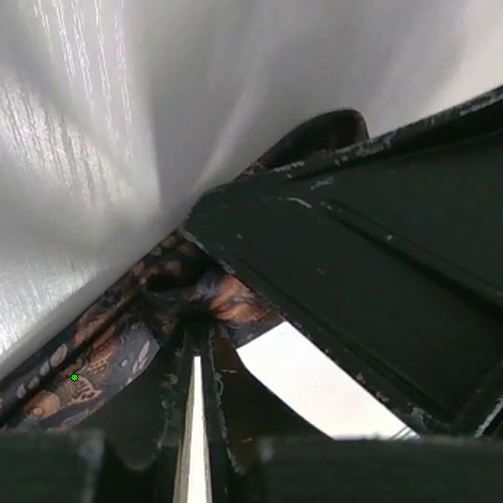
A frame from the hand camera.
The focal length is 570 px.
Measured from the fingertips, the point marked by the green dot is 3 centimetres away.
